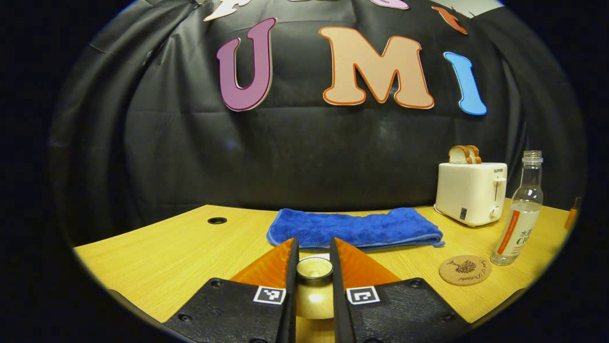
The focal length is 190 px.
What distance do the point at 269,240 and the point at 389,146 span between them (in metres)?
0.406

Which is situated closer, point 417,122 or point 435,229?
point 435,229

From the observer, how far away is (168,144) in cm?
49.8

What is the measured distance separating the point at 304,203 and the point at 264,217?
130 millimetres

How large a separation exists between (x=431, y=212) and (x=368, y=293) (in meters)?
0.512

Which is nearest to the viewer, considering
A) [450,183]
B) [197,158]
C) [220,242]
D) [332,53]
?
[220,242]

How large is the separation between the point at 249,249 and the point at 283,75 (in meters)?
0.509

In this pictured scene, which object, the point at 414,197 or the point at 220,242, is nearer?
the point at 220,242

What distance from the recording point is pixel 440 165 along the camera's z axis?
0.427m

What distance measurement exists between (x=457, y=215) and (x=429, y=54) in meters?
0.576

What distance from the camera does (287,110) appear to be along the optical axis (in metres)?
0.486

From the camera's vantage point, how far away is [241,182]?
1.819 ft

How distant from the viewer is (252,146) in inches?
20.82

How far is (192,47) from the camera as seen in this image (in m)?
0.480

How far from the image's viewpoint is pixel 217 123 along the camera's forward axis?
0.530m

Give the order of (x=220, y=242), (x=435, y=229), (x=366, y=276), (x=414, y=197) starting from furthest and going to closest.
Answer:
1. (x=414, y=197)
2. (x=220, y=242)
3. (x=435, y=229)
4. (x=366, y=276)

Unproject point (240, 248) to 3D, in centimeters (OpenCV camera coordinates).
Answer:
(-12.3, 16.7, 30.4)

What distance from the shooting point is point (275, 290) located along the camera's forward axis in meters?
0.070

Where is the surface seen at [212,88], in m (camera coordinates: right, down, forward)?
(-0.329, -0.320, 0.516)

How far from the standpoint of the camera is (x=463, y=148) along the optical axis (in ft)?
1.032

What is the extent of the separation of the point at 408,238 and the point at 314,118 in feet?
1.317

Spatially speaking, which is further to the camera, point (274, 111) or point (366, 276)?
point (274, 111)

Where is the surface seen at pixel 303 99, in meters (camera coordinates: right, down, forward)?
(-0.004, -0.227, 0.471)
